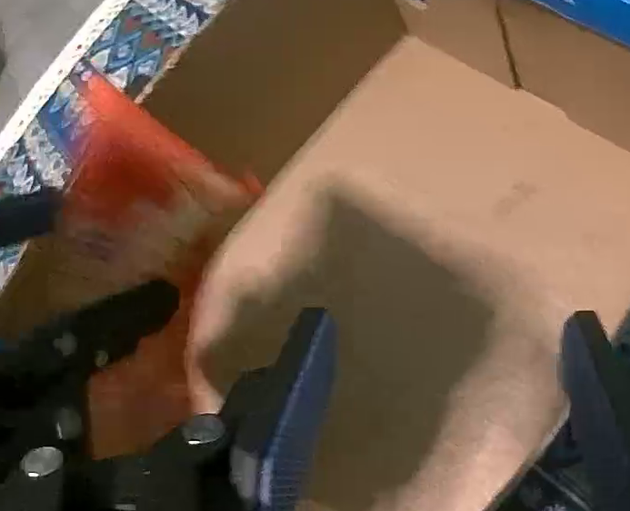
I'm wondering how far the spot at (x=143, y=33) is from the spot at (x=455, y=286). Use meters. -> 0.357
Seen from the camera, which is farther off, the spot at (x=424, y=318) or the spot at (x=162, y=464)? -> spot at (x=424, y=318)
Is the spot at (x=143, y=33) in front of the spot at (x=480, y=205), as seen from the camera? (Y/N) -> N.
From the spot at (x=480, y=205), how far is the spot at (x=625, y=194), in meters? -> 0.076
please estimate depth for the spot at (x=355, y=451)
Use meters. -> 0.274
